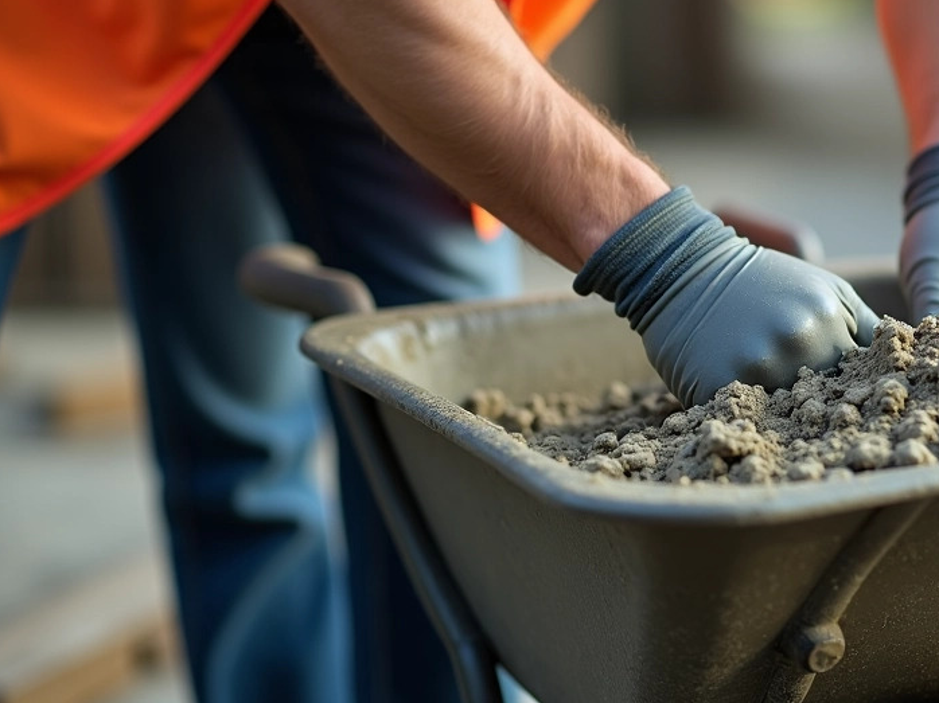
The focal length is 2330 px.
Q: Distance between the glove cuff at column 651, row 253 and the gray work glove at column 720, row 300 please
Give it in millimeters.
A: 59 mm.
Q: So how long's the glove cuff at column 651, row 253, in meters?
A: 0.091 m.
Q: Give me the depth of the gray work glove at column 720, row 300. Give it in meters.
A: 1.357 m.
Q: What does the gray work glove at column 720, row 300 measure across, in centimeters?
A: 10.2 cm.
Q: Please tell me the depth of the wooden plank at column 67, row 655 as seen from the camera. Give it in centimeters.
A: 237.9 cm.
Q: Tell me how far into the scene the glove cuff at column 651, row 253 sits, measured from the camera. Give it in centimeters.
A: 138.8 cm.
